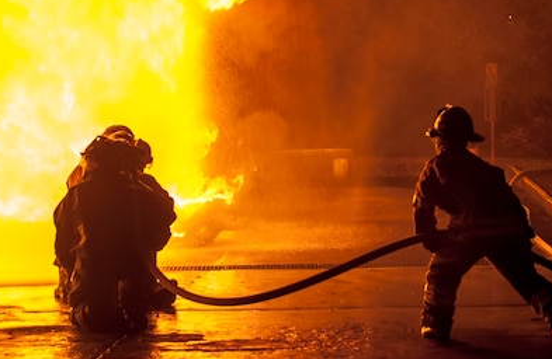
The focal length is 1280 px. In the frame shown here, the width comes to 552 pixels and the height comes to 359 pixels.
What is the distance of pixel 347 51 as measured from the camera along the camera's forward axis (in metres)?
33.8

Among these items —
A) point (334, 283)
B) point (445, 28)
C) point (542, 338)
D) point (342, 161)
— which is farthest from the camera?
point (445, 28)

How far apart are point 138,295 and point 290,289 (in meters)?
1.33

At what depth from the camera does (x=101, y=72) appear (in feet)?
56.4

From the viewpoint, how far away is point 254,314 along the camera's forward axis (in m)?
10.5

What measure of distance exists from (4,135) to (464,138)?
924 centimetres

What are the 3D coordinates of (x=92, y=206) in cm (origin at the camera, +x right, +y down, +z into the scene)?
(-142, 21, 1003)

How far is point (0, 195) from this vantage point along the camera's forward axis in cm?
1736

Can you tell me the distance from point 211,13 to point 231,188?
263 centimetres

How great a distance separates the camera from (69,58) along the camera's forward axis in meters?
17.1

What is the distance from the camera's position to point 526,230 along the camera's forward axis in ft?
29.5

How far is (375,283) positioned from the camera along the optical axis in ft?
39.8

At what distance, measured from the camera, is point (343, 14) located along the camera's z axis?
108 feet

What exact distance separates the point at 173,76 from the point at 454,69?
56.5 feet

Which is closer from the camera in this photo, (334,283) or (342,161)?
(334,283)

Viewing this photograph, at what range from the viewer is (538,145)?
33.6 meters

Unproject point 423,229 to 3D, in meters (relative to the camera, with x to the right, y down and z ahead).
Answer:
(1.05, 0.35, 9.10)

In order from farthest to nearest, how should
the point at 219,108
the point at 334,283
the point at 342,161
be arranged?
the point at 342,161 → the point at 219,108 → the point at 334,283

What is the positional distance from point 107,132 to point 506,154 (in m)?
22.6

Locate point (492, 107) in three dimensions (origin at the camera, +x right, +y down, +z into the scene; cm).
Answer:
(366, -123, 2163)

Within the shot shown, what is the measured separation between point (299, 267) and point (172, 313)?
120 inches

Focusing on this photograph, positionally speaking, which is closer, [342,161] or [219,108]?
[219,108]

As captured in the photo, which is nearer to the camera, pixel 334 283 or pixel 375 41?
pixel 334 283
